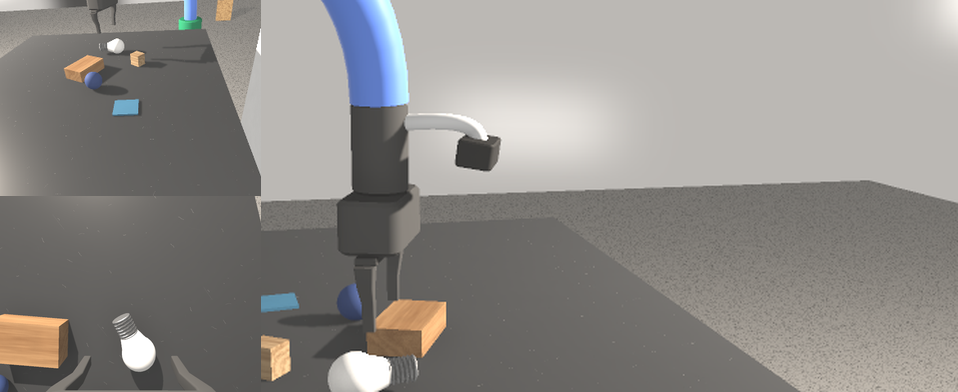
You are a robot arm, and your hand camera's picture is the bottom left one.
Relative to my fingertips, how far to the side is the bulb?
Right 0.004 m
Robot, how far forward along the gripper's pointing direction is the bulb from your fingertips?
1. 0.041 m
2. 0.067 m
1.
